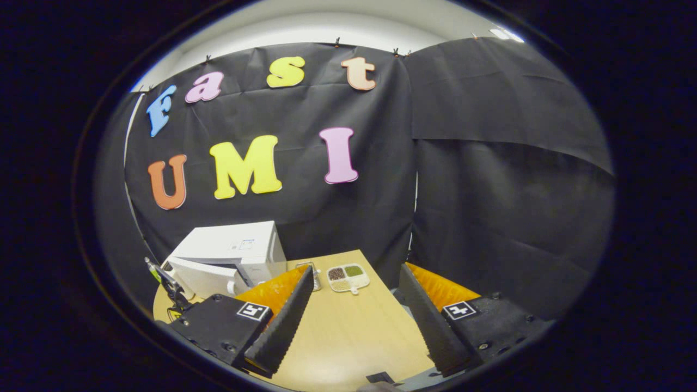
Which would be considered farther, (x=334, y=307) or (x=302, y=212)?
(x=302, y=212)

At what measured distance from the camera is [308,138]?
75.1 cm

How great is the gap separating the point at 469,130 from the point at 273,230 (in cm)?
91.4

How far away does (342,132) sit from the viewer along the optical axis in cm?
77.5

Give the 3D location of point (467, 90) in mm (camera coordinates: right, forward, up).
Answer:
(477, 437, 507)

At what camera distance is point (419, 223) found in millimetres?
975

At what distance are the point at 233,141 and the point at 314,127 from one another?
40.1 centimetres

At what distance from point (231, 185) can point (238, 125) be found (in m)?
0.329

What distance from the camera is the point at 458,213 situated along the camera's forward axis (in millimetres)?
674

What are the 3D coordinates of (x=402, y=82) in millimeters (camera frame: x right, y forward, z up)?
(310, 757, 780)

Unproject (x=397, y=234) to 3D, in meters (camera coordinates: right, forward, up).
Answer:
(0.300, 1.035, -0.238)

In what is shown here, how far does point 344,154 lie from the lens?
2.661 feet

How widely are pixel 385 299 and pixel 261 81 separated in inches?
47.31

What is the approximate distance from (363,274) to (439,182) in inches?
23.54

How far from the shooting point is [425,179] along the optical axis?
87.3 centimetres

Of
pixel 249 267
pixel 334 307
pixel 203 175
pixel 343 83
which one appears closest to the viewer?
pixel 249 267

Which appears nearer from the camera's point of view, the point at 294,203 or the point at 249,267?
the point at 249,267

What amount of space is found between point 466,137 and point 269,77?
95.8 cm

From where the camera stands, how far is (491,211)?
49.9 centimetres

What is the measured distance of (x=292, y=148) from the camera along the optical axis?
2.436 ft

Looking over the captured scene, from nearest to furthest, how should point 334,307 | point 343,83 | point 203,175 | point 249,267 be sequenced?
point 249,267
point 334,307
point 203,175
point 343,83

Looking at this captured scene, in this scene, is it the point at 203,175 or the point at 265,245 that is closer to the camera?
the point at 265,245

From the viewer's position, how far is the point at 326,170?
0.810m
